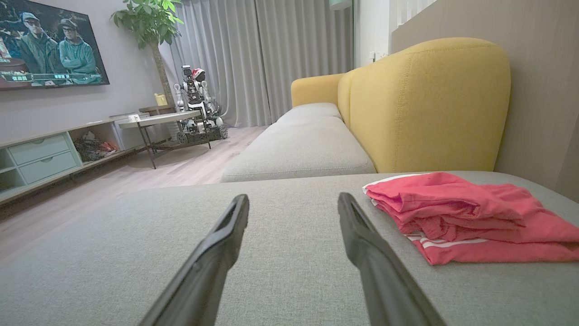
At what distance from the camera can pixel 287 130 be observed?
4.036 ft

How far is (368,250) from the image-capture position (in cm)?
8.1

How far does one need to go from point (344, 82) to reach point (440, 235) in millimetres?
1996

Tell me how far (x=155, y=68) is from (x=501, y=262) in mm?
4387

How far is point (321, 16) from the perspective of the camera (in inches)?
133.18

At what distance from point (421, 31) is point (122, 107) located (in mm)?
3325

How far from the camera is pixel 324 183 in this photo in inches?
20.40

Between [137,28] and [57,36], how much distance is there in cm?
113.9

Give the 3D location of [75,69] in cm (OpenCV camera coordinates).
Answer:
(-224.6, -117.0, 223.1)

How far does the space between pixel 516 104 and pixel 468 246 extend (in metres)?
0.552

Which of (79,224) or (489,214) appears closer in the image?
(489,214)

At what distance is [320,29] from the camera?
344.7cm

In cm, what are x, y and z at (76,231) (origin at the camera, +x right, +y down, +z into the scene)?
(-46.0, 10.8, 46.5)

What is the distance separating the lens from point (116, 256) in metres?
0.360

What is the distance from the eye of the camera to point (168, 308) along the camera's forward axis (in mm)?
58

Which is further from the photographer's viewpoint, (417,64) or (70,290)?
(417,64)

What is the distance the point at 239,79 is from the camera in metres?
3.917

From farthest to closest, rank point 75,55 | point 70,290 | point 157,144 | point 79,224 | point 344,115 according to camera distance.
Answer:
point 157,144 → point 75,55 → point 344,115 → point 79,224 → point 70,290

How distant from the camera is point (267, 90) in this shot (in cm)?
392.2

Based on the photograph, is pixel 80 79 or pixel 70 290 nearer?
pixel 70 290

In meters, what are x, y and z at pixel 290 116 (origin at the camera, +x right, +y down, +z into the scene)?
(0.006, -0.561, 1.918)

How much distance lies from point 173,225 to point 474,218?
0.469 metres

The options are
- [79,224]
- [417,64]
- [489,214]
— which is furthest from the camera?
[417,64]
